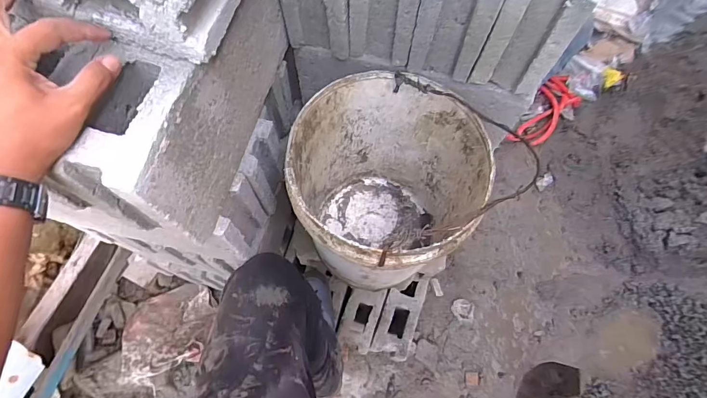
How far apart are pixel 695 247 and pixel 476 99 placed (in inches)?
43.48

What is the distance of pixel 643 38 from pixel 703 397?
1305mm

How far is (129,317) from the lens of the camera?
129.6cm

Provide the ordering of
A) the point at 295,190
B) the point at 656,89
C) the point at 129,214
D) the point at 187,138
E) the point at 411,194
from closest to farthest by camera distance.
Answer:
1. the point at 187,138
2. the point at 129,214
3. the point at 295,190
4. the point at 411,194
5. the point at 656,89

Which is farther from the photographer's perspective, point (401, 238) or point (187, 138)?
point (401, 238)

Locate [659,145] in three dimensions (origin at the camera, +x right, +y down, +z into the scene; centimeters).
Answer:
(113.7, -20.0, 143.4)

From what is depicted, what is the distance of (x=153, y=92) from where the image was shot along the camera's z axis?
364mm

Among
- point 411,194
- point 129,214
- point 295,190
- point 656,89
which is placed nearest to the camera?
point 129,214

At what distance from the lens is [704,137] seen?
132.0 centimetres

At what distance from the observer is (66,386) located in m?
1.167

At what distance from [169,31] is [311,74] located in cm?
36.9

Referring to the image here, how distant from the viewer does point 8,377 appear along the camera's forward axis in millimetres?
736

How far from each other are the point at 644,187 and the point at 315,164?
1296 millimetres

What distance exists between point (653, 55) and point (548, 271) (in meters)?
0.994

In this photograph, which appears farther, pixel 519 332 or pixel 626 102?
pixel 626 102

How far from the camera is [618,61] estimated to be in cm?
157.2

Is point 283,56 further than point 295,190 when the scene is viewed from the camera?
Yes

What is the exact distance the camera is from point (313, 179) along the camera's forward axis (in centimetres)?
75.4

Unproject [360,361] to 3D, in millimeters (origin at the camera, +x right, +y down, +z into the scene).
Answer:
(22, 551, 1309)

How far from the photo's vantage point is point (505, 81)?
0.585 m

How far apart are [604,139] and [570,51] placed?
37.6 cm

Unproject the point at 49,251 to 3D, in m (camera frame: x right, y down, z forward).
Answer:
(-0.940, 0.162, 1.193)

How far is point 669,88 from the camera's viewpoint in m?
1.442
